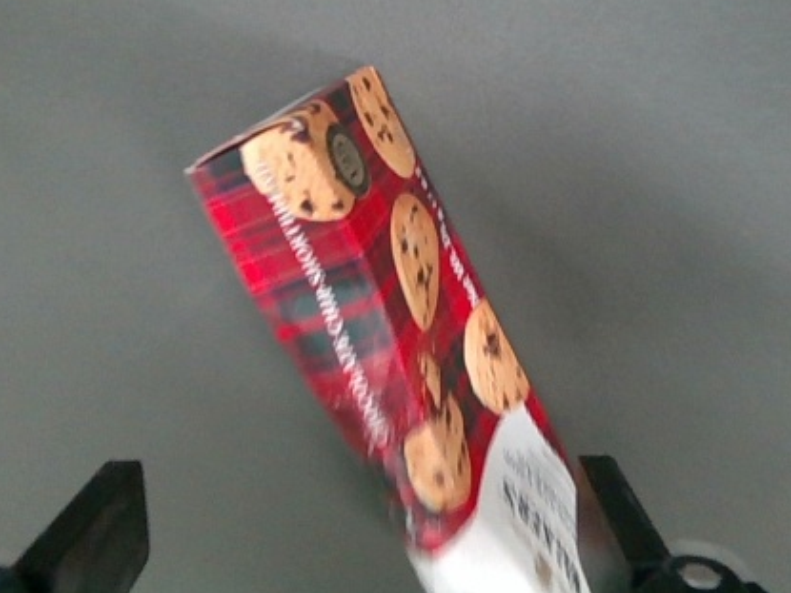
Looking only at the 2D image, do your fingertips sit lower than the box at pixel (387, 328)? yes
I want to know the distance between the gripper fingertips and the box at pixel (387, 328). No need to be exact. roughly 0.08 m
